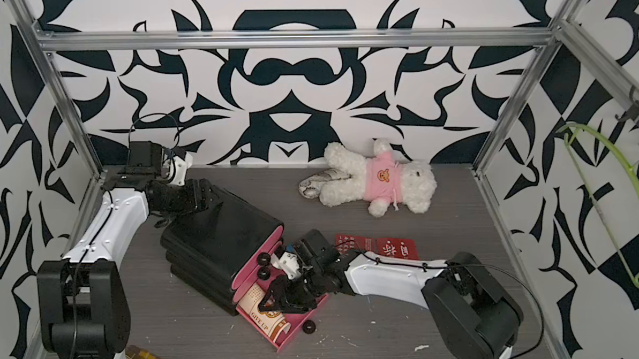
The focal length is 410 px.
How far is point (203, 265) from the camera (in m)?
0.82
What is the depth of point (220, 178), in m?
1.25
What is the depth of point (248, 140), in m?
1.20
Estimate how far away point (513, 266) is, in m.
1.05
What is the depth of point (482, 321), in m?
0.52
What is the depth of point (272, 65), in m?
1.02
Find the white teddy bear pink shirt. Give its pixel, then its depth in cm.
(386, 179), 109.3 cm
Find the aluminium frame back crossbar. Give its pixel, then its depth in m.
(129, 37), 0.947 m
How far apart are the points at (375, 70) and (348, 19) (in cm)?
15.7
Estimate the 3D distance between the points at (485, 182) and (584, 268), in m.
0.44
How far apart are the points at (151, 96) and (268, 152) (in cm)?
37.2
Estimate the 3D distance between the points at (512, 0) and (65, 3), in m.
0.99
